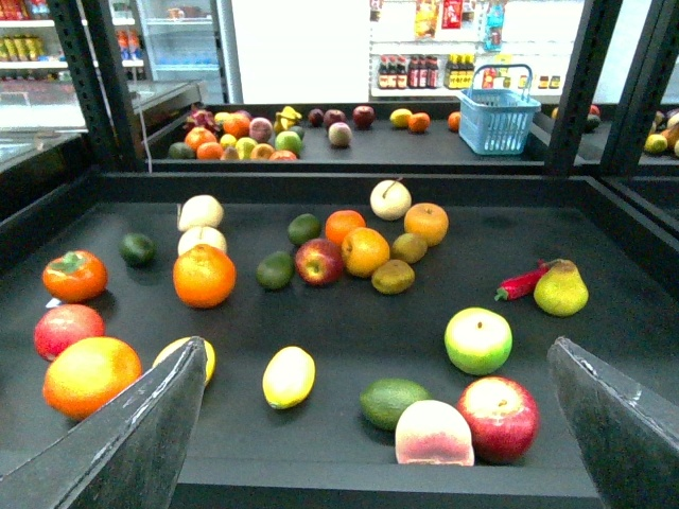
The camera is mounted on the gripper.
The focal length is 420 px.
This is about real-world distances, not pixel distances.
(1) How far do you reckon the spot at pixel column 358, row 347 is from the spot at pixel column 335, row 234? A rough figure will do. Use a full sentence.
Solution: Going straight from the spot at pixel column 358, row 347 to the spot at pixel column 335, row 234 covers 0.26 meters.
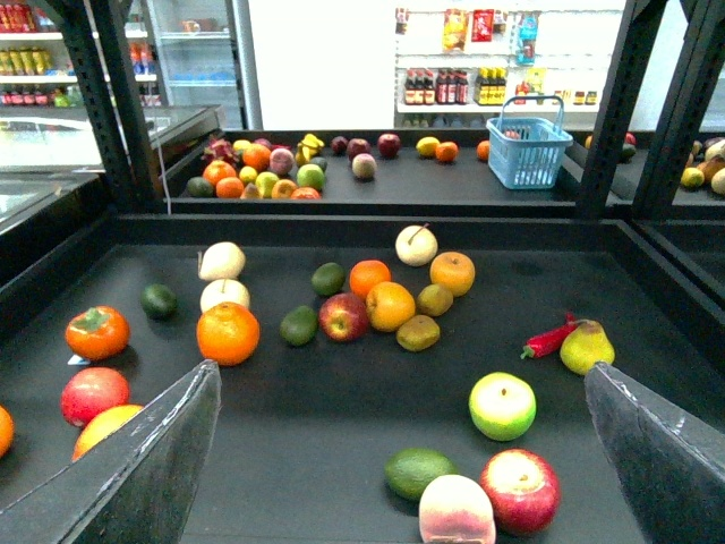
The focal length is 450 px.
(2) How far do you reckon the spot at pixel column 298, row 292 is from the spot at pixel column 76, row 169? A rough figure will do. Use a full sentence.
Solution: Going straight from the spot at pixel column 298, row 292 to the spot at pixel column 76, row 169 covers 0.64 meters.
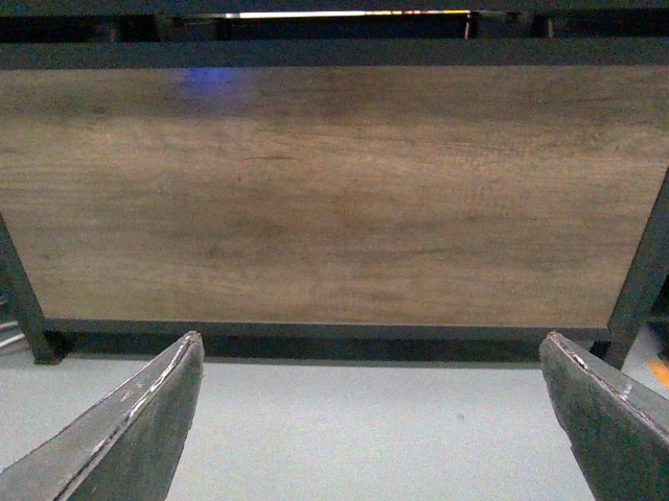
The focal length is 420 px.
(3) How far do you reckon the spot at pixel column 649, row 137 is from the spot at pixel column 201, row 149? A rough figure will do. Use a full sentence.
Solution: Going straight from the spot at pixel column 649, row 137 to the spot at pixel column 201, row 149 covers 0.59 meters.
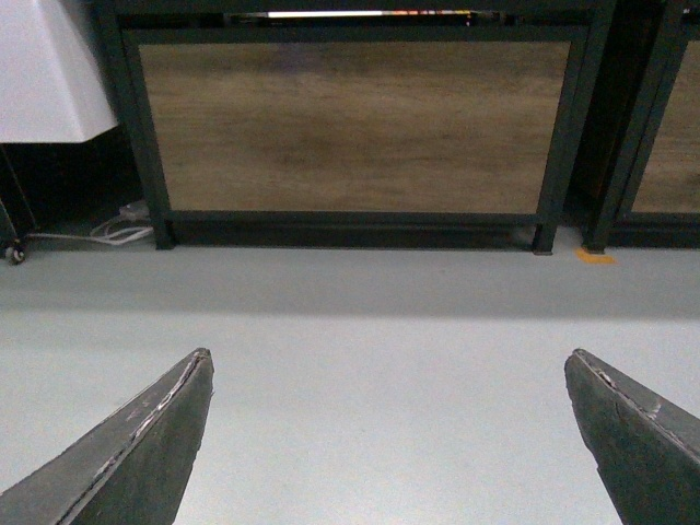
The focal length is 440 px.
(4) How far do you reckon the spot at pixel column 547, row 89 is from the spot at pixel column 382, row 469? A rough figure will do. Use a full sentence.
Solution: Going straight from the spot at pixel column 547, row 89 to the spot at pixel column 382, row 469 covers 0.84 meters.
